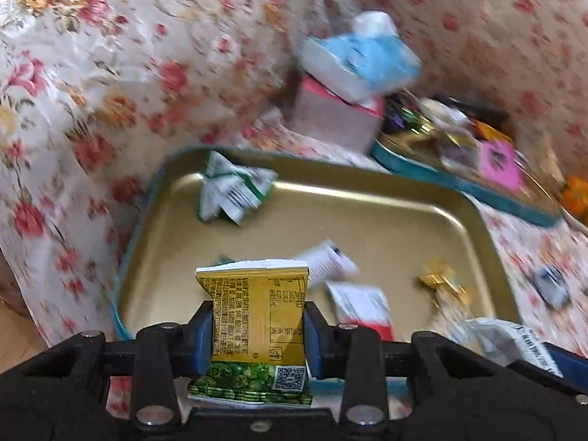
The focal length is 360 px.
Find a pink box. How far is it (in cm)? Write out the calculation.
Position in the image: (337, 118)
Endpoints: (294, 101), (379, 128)
Apparent size = √((379 - 294)² + (128 - 101)²) = 89 px
True size ≈ 10.1 cm
Depth = focal length × true size / apparent size = 360 × 10.1 / 89 = 40.9 cm
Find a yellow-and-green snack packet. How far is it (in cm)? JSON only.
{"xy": [255, 317], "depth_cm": 14.2}
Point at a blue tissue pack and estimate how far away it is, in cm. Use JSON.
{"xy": [358, 59], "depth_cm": 34.9}
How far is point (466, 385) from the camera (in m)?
0.062
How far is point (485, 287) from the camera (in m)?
0.282
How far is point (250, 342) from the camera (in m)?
0.139
